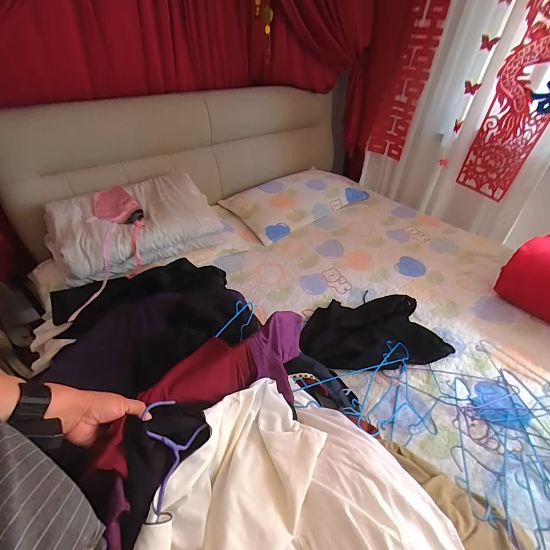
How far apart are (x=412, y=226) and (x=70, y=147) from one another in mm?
1669

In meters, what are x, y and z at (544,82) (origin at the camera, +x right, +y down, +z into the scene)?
(1.119, -0.800, 1.216)

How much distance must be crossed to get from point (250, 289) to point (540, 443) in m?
0.934

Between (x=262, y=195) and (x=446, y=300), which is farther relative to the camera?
(x=262, y=195)

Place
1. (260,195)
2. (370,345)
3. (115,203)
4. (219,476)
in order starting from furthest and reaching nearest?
1. (260,195)
2. (115,203)
3. (370,345)
4. (219,476)

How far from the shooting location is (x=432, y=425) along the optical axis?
76.3 cm

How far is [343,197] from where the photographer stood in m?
1.670

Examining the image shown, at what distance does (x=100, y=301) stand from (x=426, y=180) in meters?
1.781

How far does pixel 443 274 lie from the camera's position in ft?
4.102

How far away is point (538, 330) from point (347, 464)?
0.922 meters

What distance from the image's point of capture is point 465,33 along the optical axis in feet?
4.833

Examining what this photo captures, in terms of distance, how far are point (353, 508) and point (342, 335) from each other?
49.8 centimetres

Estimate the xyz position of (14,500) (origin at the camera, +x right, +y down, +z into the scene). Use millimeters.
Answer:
(-168, 146, 189)

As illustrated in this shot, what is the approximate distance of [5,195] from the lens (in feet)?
3.906

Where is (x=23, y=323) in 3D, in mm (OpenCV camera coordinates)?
(-1333, 259, 1552)

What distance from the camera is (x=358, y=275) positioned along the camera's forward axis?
1234 mm

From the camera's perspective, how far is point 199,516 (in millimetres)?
468

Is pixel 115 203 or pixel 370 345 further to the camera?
pixel 115 203

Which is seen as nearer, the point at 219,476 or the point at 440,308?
the point at 219,476

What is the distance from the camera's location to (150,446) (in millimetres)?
447

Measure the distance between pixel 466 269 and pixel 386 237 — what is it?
37.8 centimetres

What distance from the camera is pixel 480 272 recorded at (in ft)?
4.056

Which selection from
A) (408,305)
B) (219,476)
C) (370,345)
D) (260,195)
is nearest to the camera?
(219,476)
